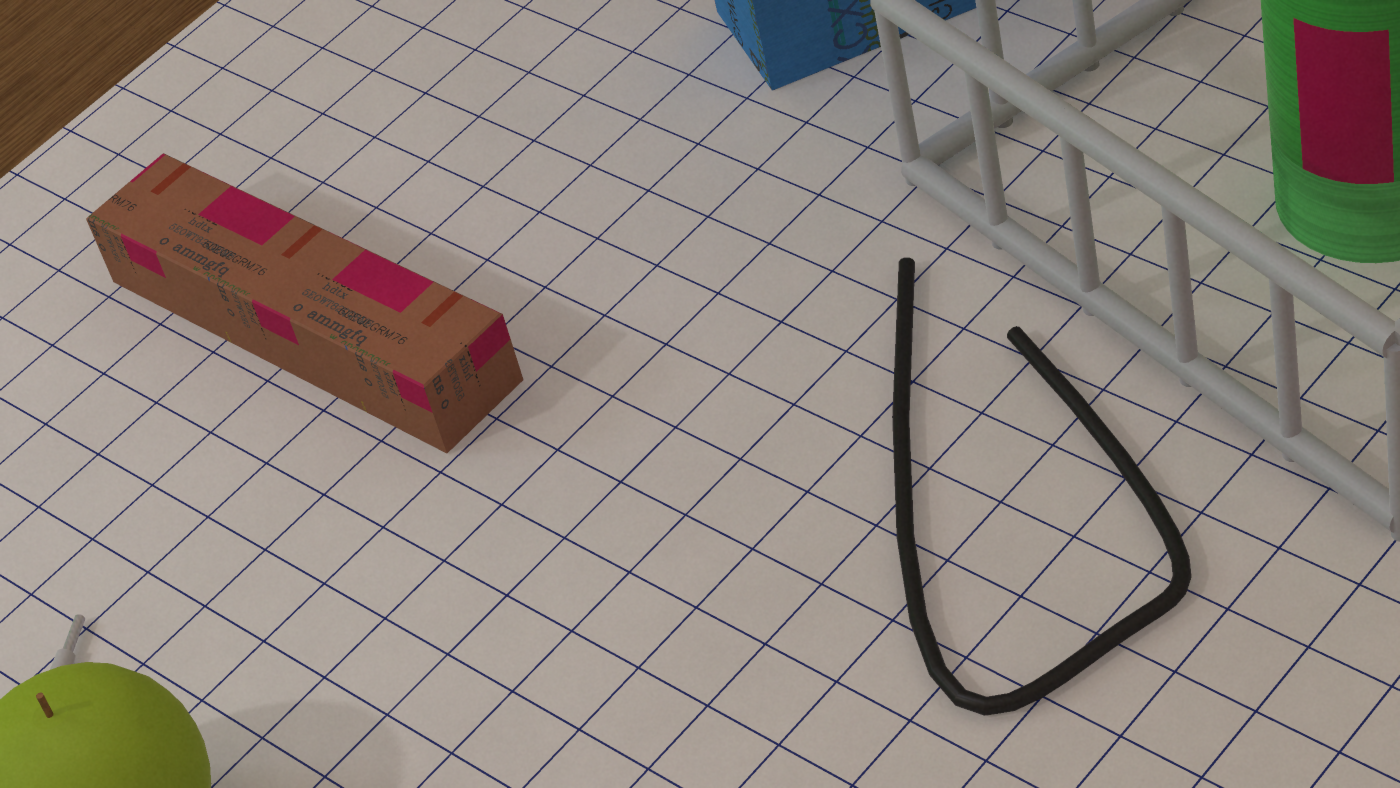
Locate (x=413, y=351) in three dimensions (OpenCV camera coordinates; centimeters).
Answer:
(-10.7, -1.6, 118.0)

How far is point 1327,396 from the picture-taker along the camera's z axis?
1132 millimetres

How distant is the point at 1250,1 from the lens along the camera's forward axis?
1.290 metres

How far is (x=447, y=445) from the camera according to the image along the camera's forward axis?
119.0cm

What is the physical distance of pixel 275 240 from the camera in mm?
1239

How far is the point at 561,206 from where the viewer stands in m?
1.279

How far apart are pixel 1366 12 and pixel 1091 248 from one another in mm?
135

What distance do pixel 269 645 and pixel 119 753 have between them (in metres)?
0.122

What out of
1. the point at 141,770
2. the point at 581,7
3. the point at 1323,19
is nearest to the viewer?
the point at 141,770

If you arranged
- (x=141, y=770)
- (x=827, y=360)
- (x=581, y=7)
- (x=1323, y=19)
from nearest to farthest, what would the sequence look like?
(x=141, y=770), (x=1323, y=19), (x=827, y=360), (x=581, y=7)

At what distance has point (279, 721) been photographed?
3.657 feet

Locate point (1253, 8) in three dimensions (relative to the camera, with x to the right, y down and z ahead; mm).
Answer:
(225, -157, 1286)

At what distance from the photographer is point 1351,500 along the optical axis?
1.086 m

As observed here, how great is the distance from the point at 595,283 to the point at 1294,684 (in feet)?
1.114

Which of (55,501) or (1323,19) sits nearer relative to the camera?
(1323,19)

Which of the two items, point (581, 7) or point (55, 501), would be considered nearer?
point (55, 501)

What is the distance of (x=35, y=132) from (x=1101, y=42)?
1548 millimetres

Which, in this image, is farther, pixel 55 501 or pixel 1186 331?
pixel 55 501

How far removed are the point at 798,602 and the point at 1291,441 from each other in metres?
0.181

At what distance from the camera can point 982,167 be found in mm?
1186

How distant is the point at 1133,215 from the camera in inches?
47.82

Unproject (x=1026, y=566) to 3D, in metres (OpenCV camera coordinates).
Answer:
(0.114, 0.060, 1.102)

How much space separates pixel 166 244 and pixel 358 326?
4.07 inches
